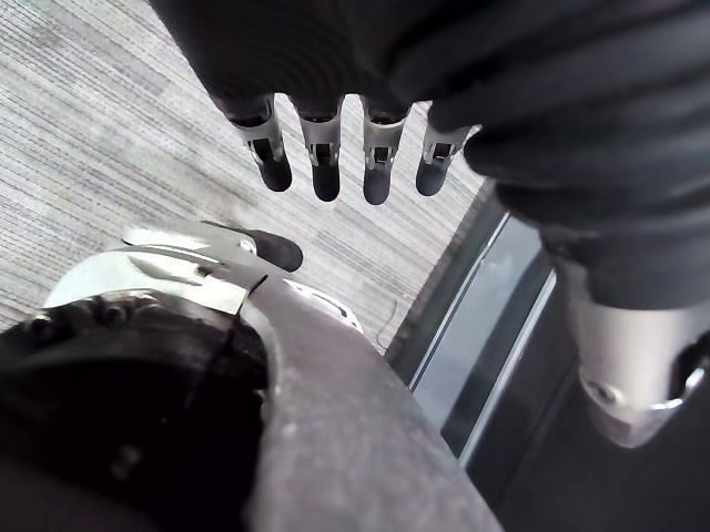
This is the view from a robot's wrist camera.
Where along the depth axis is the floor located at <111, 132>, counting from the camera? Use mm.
In this image, the depth of the floor located at <111, 132> is roughly 483 mm.
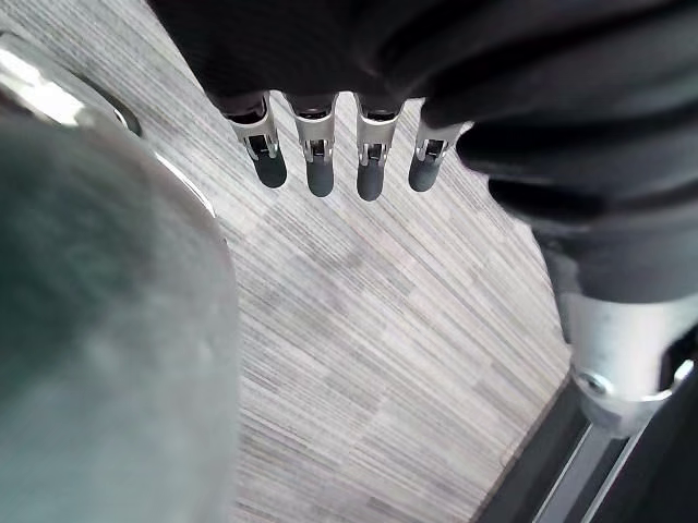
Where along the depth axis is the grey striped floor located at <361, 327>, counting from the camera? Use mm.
In this image, the depth of the grey striped floor located at <361, 327> is roughly 673 mm.
